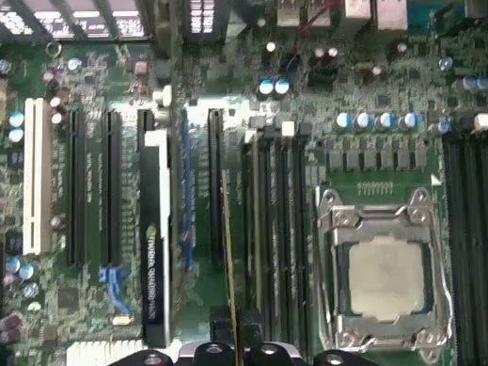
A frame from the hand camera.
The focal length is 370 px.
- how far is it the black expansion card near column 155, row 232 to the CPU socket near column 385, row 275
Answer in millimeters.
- Around 142 mm.
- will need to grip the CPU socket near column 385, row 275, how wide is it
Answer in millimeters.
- My estimate is 77 mm.
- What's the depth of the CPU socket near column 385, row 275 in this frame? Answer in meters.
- Looks like 0.212 m.
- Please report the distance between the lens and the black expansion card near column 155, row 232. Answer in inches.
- 5.9 in from the camera.
